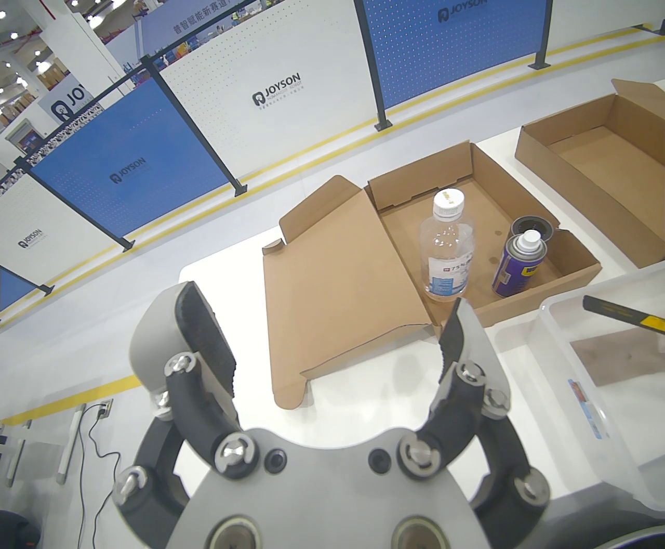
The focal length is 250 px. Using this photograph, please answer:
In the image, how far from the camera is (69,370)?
1.86m

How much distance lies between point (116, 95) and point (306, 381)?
253.8 cm

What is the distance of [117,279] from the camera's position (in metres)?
2.34

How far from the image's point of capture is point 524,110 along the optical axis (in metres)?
1.69

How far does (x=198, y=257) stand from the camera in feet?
6.79

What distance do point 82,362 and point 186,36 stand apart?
8.286ft

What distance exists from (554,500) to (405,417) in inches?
7.02

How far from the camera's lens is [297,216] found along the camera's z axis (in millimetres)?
524

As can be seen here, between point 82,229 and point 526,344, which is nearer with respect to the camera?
point 526,344

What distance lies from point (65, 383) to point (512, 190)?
9.515ft

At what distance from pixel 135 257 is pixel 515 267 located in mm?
3069

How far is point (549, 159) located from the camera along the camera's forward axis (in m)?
0.40

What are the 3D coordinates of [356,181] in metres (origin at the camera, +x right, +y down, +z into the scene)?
(0.217, -0.797, 1.890)

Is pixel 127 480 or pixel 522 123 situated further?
pixel 522 123

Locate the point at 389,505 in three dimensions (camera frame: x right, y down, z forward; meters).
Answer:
(0.013, 0.047, 0.051)

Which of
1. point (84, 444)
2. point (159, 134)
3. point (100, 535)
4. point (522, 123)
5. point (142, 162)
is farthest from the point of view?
point (142, 162)

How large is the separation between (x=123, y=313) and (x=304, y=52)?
2.49 metres

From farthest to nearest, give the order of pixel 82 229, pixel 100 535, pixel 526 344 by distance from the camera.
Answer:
pixel 82 229 > pixel 100 535 > pixel 526 344

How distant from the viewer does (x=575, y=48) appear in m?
1.87

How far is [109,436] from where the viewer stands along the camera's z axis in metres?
1.39

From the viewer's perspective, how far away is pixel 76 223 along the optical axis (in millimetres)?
2422

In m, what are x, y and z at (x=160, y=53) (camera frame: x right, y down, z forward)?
(-1.159, -1.603, 1.579)

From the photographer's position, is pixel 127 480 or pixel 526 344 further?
pixel 526 344
